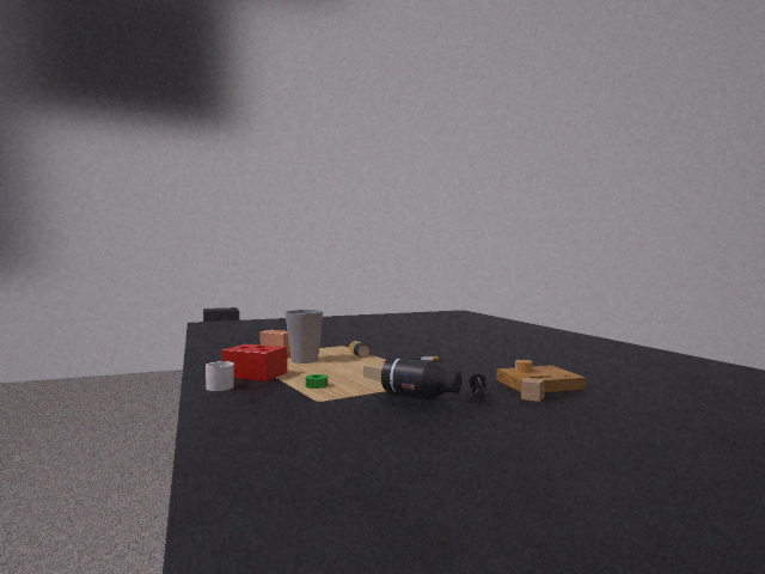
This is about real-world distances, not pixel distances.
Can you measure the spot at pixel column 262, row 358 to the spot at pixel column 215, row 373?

~84 mm

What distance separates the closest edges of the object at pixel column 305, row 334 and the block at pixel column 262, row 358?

~71 mm

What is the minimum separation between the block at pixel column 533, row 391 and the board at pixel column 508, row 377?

~6 mm

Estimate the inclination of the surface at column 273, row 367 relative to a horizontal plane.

~90 deg

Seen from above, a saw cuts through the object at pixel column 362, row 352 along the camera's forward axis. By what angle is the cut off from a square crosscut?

~67 deg

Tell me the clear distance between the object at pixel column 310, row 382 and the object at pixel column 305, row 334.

~154 mm

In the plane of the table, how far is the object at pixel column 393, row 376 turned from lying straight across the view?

~29 deg

